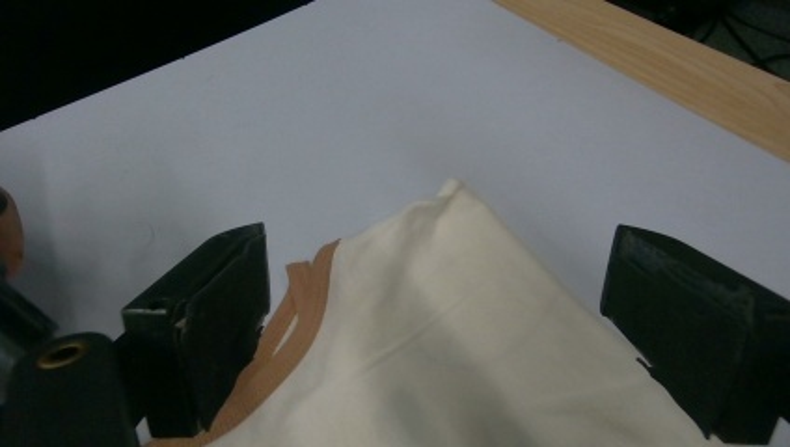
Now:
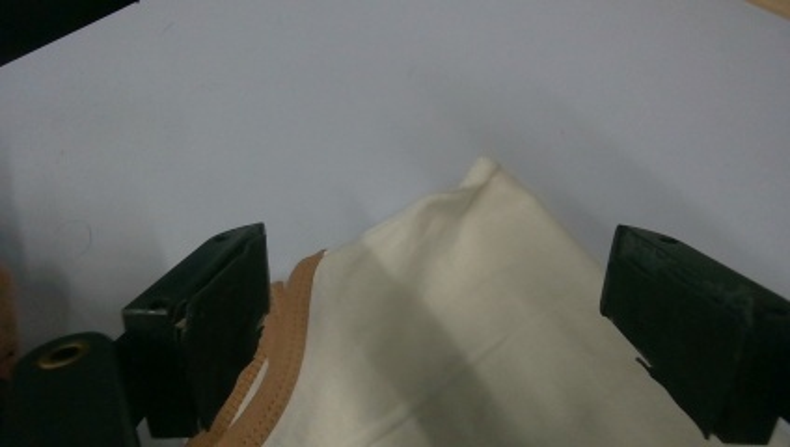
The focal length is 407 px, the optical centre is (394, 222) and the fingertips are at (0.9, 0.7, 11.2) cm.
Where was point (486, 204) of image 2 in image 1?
[454, 210]
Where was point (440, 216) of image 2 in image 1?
[422, 217]
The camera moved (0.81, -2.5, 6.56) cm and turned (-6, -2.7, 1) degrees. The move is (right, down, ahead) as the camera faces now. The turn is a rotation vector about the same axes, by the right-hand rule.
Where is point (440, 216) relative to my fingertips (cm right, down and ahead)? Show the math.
Same point in image 1: (422, 217)
Lens distortion: small
Corrected for the turn = (422, 217) rotated by (6, 2.7, -1) degrees = (441, 173)
Disparity in y = 173 - 216 = -43 px
Pixels from centre = 173 - 222 = -49 px
Depth = (focal length * move down - pixels from centre * move ahead) / disparity = (407 * (-2.5) - (-49) * 6.56) / (-43) = (-1017.5 - (-321.44)) / (-43) = -696.06 / (-43) = 16.2 cm
Right of the camera = (x - centre x) * depth / focal length = (440 - 394) * 16.2 / 407 = 1.8 cm
Down from the camera = (y - centre y) * depth / focal length = (216 - 222) * 16.2 / 407 = -0.2 cm
From the fingertips = (right, down, depth) - fingertips = (1.8, -0.2, 16.2) - (0.9, 0.7, 11.2) = (0.9, -0.9, 5.0) cm
Would closing now pinch that exact spot? no
